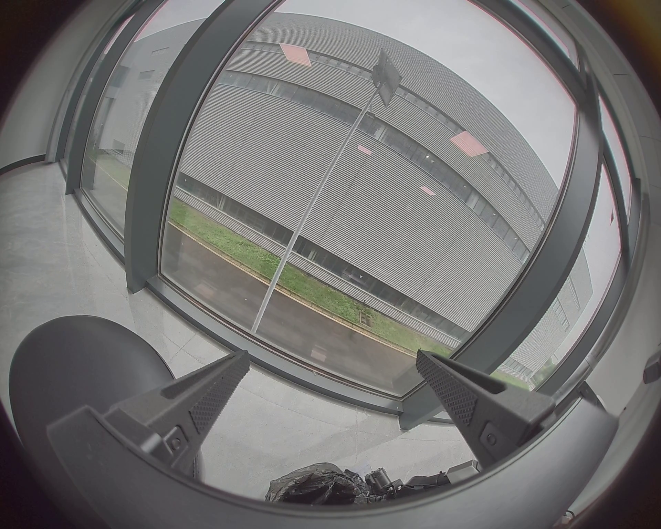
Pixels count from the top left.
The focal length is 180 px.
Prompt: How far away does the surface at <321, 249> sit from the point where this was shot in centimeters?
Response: ~56.2 centimeters

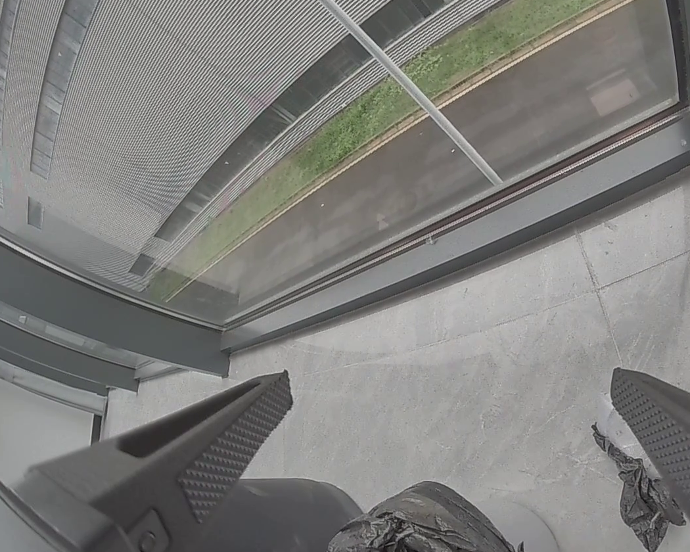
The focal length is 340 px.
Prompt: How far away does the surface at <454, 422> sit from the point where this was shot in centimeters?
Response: ~55.0 centimeters

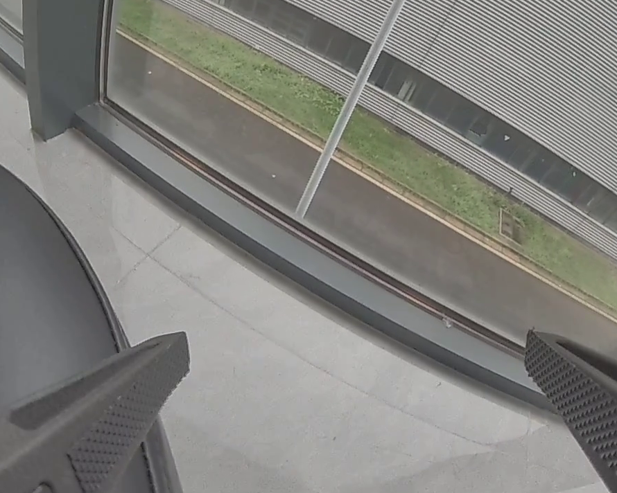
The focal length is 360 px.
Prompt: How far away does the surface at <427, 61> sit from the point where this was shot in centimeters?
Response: ~41.9 centimeters

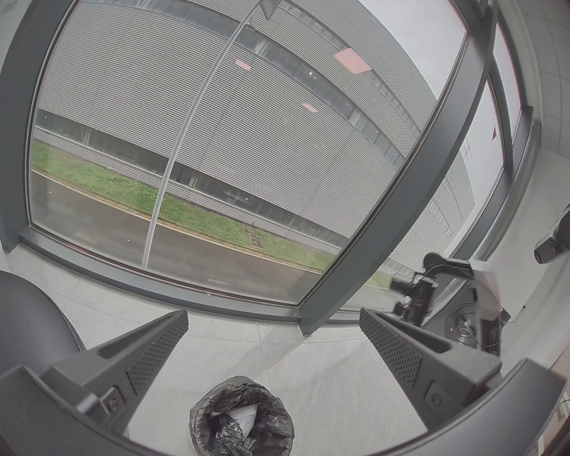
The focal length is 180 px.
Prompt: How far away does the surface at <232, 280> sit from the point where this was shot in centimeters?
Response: ~78.1 centimeters

